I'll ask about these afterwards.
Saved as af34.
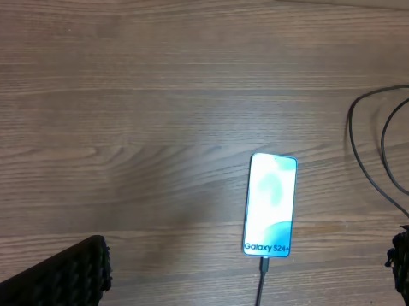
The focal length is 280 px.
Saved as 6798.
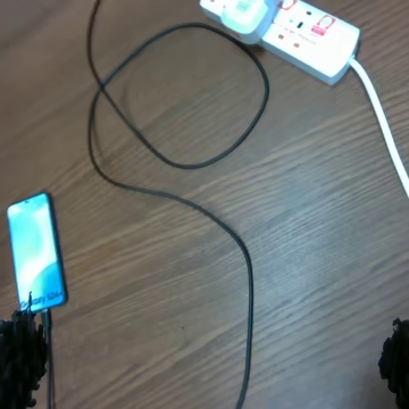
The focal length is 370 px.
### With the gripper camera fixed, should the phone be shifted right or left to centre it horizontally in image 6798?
right

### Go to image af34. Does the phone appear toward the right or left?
right

